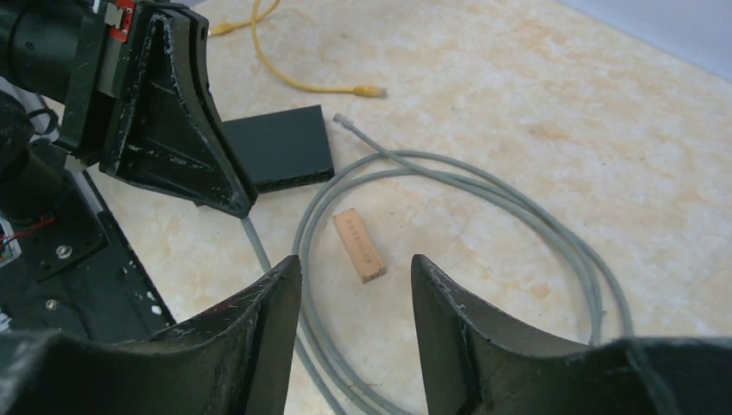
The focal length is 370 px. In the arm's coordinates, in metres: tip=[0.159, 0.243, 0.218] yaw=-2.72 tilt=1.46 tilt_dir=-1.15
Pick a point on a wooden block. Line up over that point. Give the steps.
Wooden block: at (364, 255)
Where the gripper would land: (367, 368)
Error right in the image ~ -0.001 m
Error up in the image ~ 0.099 m
Image right, in the arm's axes = (cos(yaw), sin(yaw)) = (cos(-2.72), sin(-2.72)) = (-0.912, -0.409)
Image up, in the arm's axes = (-sin(yaw), cos(yaw)) = (0.409, -0.912)
Move = error right * image right + error up * image up = -0.001 * (-0.912, -0.409) + 0.099 * (0.409, -0.912) = (0.041, -0.090) m
Target = tip + move = (0.159, 0.243) + (0.041, -0.090) = (0.200, 0.153) m
Length of the move = sqrt(0.041**2 + (-0.090)**2) = 0.099 m
Already lined up (within 0.02 m)? 0.099 >= 0.02, so no
